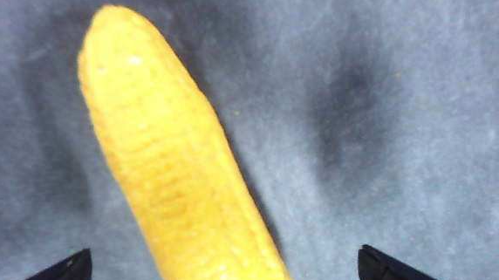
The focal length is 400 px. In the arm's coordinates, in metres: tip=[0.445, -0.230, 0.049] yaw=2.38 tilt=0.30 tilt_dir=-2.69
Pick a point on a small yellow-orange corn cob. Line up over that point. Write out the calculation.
Small yellow-orange corn cob: pixel (194, 206)
Going straight down, the gripper lands at: (218, 239)
Offset right in the image ≈ -0.010 m
Offset up in the image ≈ 0.019 m
Image right, in the arm's axes = (cos(yaw), sin(yaw)) = (cos(2.38), sin(2.38)) = (-0.724, 0.690)
Image up, in the arm's axes = (-sin(yaw), cos(yaw)) = (-0.690, -0.724)
Move = offset right × image right + offset up × image up = -0.010 × (-0.724, 0.690) + 0.019 × (-0.690, -0.724) = (-0.006, -0.021) m
Target = tip + move = (0.445, -0.230) + (-0.006, -0.021) = (0.439, -0.251) m
Length of the move = √((-0.006)² + (-0.021)²) = 0.022 m
Lined up before the move (within 0.02 m)? 0.022 ≥ 0.02, so no
